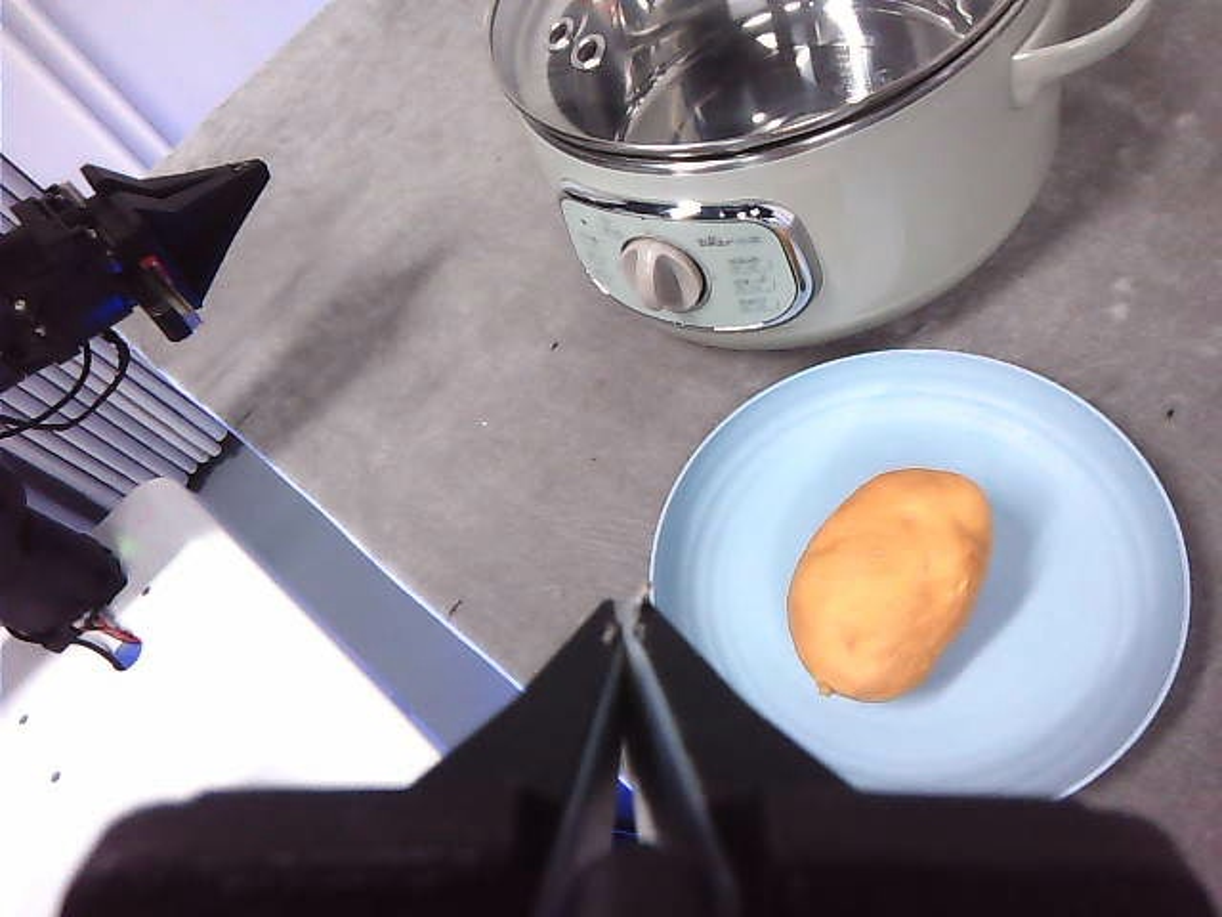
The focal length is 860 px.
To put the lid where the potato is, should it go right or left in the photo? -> right
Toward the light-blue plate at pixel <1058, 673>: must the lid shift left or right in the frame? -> right
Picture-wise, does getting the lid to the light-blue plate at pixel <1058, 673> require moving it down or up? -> down
